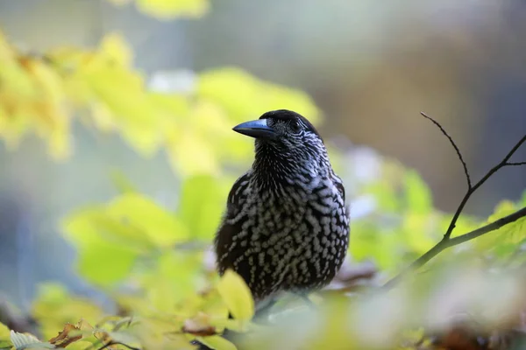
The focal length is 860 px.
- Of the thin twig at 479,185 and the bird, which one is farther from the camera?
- The bird
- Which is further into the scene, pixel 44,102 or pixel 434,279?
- Pixel 44,102
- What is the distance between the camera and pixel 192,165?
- 0.886 m
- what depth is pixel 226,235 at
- 0.738 m
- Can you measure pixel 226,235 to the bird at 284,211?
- 0.063 m
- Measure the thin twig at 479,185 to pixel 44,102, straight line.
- 0.402 m
